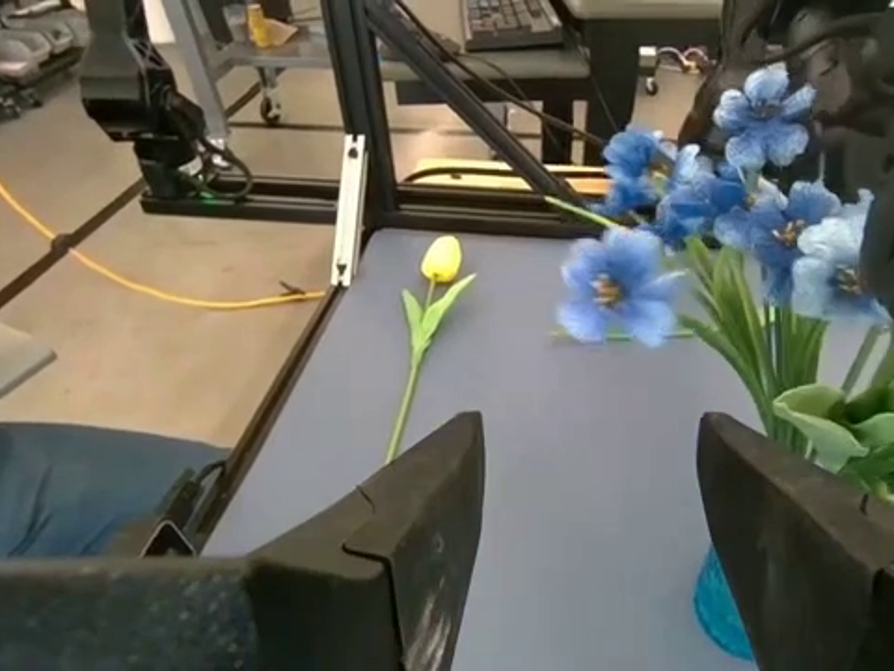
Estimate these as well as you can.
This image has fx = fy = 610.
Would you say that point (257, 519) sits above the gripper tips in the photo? no
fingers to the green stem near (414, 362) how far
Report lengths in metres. 0.416
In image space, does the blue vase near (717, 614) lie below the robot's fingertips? yes
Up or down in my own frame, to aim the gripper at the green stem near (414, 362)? down
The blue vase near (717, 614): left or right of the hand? right
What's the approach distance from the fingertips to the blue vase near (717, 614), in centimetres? 16.6
